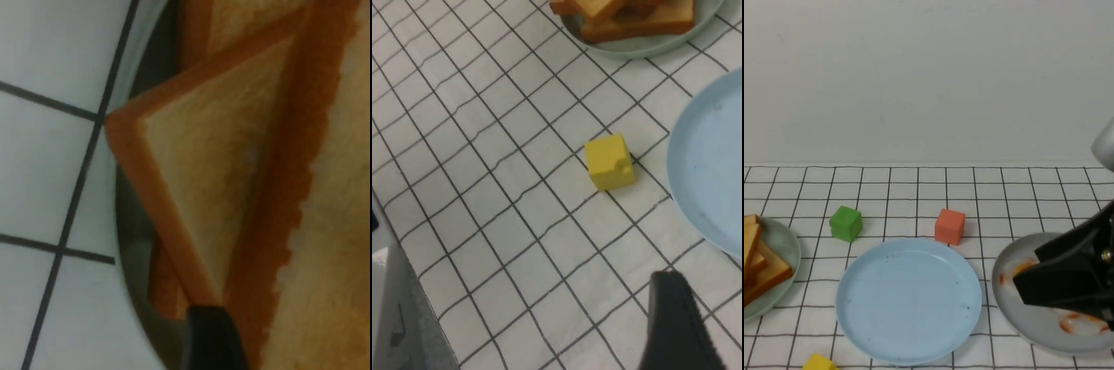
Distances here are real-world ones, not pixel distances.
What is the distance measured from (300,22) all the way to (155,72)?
41 mm

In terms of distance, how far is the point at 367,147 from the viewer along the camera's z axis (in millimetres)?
129

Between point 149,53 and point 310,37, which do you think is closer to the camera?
point 310,37

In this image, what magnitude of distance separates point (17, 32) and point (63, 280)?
0.073 metres

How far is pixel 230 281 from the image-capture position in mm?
134

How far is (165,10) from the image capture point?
6.21 inches

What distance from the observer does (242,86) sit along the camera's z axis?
0.130m

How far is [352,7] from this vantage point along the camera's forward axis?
0.127 m

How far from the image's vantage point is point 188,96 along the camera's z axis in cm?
12.4

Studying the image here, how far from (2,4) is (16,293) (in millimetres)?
81

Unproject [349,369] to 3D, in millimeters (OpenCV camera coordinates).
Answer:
(36, 41, 136)

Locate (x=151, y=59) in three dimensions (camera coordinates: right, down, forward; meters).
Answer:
(-0.009, -0.034, 0.159)

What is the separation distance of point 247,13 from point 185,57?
1.8 cm

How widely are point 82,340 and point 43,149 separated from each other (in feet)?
0.202

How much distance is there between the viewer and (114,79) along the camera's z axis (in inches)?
6.79

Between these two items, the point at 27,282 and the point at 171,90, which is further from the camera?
the point at 27,282

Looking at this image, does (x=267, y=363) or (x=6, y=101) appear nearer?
(x=267, y=363)

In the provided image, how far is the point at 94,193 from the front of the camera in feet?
0.573

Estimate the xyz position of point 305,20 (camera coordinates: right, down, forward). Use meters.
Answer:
(0.026, -0.036, 0.137)

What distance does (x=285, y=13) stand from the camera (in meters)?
0.147
